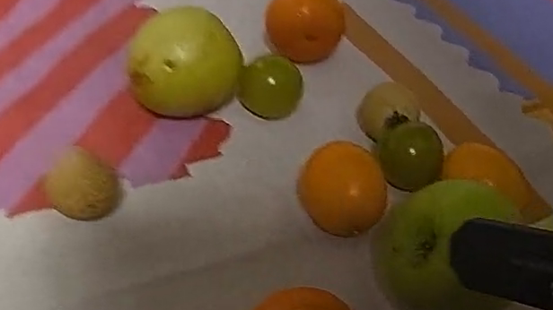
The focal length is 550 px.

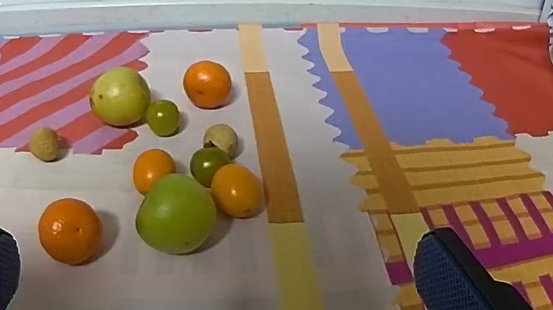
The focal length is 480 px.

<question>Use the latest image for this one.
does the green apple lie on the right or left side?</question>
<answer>left</answer>
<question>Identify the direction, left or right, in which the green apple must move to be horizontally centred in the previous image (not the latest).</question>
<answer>right</answer>
